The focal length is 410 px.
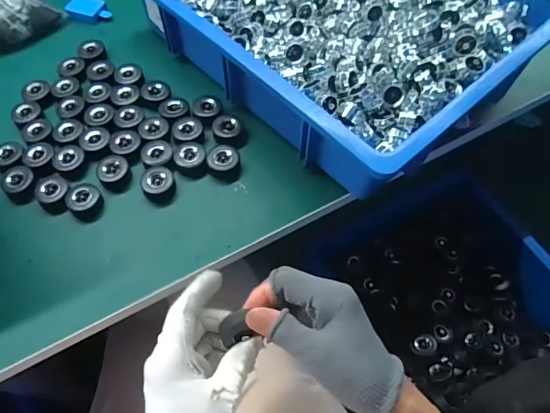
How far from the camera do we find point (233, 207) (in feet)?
1.473

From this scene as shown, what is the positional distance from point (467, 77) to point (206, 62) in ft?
0.979

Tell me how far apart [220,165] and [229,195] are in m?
0.036

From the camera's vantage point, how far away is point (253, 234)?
1.430 feet

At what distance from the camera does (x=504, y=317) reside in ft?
2.214

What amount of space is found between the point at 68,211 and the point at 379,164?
329 millimetres

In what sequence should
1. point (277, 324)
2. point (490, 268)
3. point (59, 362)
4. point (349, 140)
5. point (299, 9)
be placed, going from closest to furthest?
point (277, 324) → point (349, 140) → point (299, 9) → point (490, 268) → point (59, 362)

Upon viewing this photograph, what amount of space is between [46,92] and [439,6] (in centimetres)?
46.6

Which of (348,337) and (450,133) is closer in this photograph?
(348,337)

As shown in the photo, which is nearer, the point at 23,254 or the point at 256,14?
the point at 23,254

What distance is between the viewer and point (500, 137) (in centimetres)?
146.5

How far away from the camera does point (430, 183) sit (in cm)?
71.1

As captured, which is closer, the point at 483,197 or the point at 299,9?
the point at 299,9

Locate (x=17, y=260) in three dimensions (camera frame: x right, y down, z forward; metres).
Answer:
(-0.273, 0.057, 0.400)

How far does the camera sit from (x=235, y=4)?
1.642 ft

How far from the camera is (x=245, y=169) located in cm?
47.1

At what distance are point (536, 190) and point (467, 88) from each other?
1259mm

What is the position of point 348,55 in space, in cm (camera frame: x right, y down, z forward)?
(7.5, -16.2, 46.2)

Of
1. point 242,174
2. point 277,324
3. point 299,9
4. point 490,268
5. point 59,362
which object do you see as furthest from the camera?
point 59,362

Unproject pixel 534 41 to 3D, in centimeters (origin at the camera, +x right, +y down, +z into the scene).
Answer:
(25.2, -16.2, 45.0)

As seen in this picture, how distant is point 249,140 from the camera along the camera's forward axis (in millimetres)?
487

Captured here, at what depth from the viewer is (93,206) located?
43.1 centimetres

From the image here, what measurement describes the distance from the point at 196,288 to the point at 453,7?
1.239 feet
